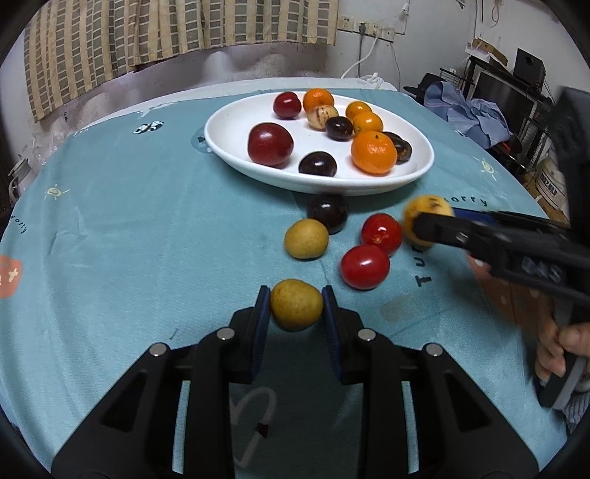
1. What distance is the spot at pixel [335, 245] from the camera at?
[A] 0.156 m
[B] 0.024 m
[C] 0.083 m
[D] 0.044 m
A
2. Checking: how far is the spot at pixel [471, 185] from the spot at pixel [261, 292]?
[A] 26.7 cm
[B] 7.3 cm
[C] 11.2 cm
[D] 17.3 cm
A
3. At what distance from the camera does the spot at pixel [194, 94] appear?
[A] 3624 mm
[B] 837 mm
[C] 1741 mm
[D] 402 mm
D
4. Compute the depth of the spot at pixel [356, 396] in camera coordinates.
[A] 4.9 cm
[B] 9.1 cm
B
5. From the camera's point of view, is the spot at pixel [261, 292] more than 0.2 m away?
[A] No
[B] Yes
A
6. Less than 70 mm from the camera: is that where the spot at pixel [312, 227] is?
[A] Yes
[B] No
B
